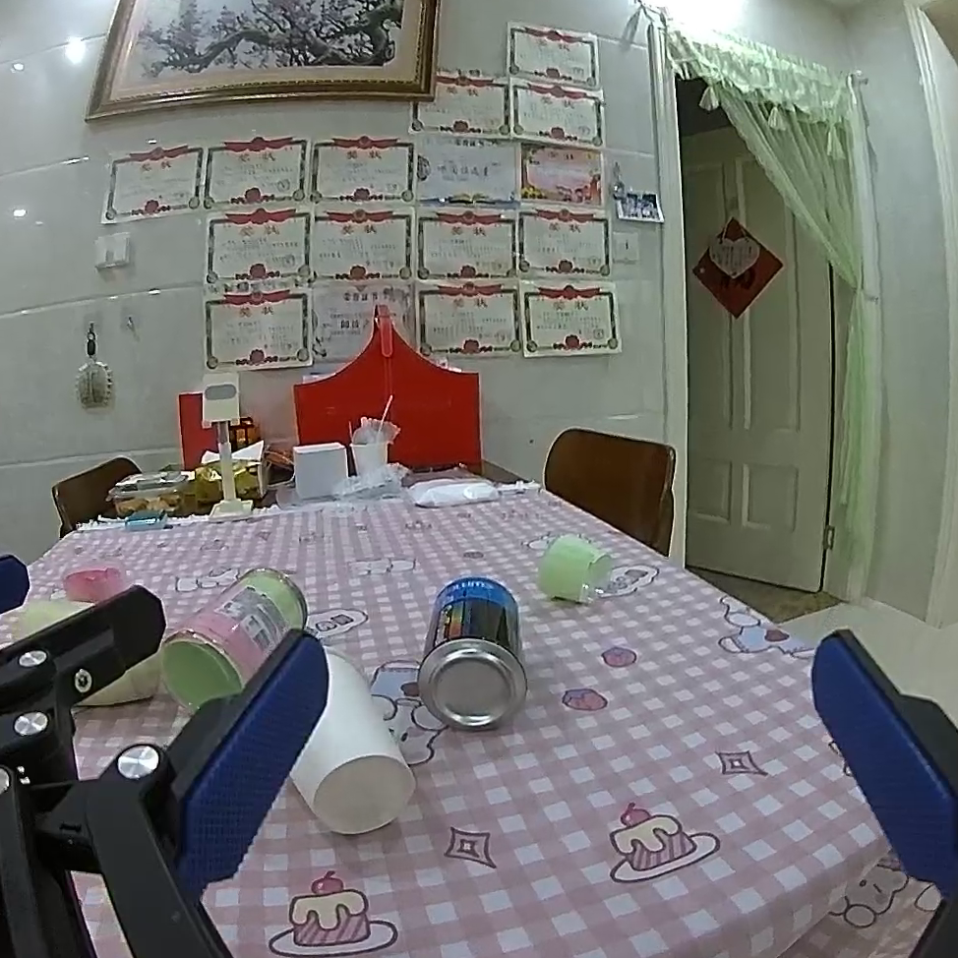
**Which one is more distant from the lens: the blue can @ column 469, row 675 or the white paper cup @ column 354, row 782?**
the blue can

**Planning a pinch grasp: is the light green cup @ column 572, row 568 narrower than the 5 inches finger gap? Answer yes or no.**
yes

**How far is the light green cup @ column 572, row 568 from the blue can @ column 469, row 675 in inches?**
8.2 inches

